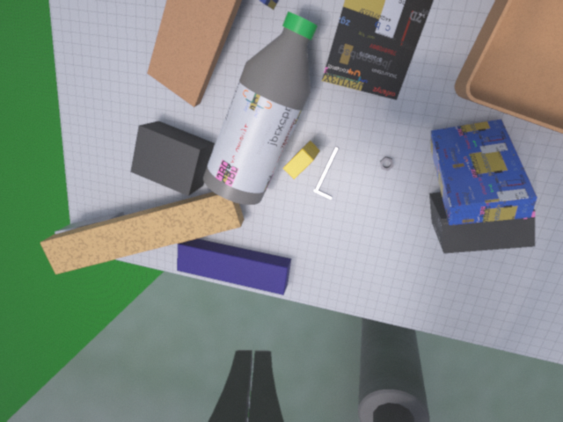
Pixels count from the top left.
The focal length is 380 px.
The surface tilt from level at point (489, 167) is 59°.
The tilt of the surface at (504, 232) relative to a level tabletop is 0°.
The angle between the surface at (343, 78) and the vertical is 58°.
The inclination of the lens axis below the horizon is 66°.
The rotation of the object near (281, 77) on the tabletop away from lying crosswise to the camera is 66°.
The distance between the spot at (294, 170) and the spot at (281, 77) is 8.9 centimetres.
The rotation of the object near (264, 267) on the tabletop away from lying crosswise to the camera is 7°.
